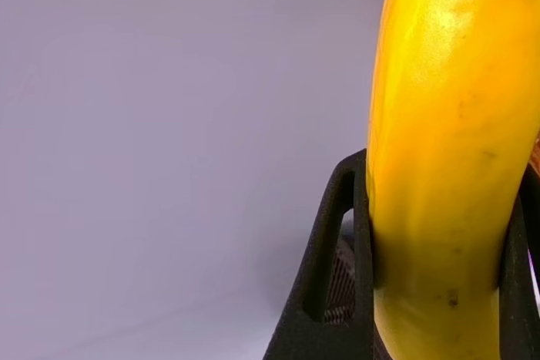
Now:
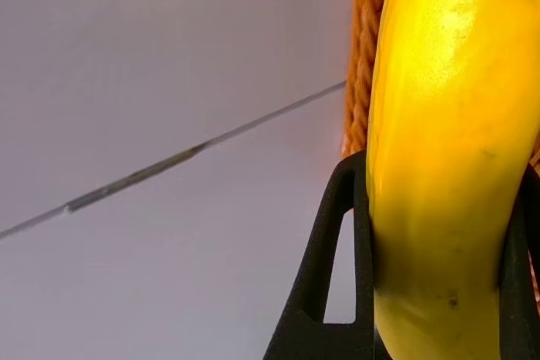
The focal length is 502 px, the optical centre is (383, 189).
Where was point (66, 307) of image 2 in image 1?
[226, 33]
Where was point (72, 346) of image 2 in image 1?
[207, 77]
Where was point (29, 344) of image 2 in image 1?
[186, 54]
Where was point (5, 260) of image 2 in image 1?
out of view
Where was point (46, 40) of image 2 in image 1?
out of view
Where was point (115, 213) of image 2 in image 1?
out of view
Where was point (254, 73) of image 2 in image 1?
out of view
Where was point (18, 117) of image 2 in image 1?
out of view
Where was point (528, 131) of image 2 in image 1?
on the gripper
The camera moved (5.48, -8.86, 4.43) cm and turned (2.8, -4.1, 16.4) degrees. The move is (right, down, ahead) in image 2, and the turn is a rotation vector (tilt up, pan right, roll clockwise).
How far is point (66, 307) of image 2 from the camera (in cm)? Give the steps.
In image 1: (226, 33)
Lens distortion: small
With the camera's turn undone = (226, 33) rotated by (-2.8, 4.1, -16.4) degrees = (233, 106)
Disparity in y = 106 - 307 = -201 px
Pixels from centre = 106 - 189 = -83 px
Depth = (focal length * move down - pixels from centre * move ahead) / disparity = (502 * (-8.86) - (-83) * 4.43) / (-201) = (-4447.72 - (-367.69)) / (-201) = -4080.03 / (-201) = 20.3 cm
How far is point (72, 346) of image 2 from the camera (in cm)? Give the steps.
In image 1: (207, 77)
Lens distortion: small
With the camera's turn undone = (207, 77) rotated by (-2.8, 4.1, -16.4) degrees = (227, 152)
Disparity in y = 152 - 346 = -194 px
Pixels from centre = 152 - 189 = -37 px
Depth = (focal length * move down - pixels from centre * move ahead) / disparity = (502 * (-8.86) - (-37) * 4.43) / (-194) = (-4447.72 - (-163.91)) / (-194) = -4283.81 / (-194) = 22.1 cm
